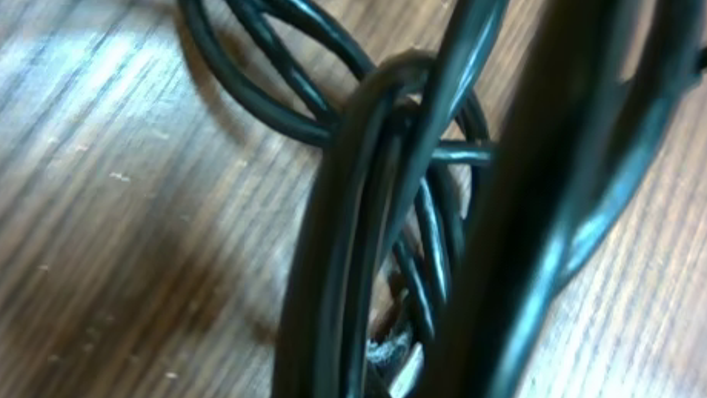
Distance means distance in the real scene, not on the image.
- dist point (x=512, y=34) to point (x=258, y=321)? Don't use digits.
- Eleven centimetres.
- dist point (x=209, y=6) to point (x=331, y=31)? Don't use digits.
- Three centimetres.
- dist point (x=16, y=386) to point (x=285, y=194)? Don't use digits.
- Seven centimetres.
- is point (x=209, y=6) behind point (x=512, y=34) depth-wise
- No.
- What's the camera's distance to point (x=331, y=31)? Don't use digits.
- Twelve centimetres.
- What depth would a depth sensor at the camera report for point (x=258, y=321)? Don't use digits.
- Twelve centimetres.
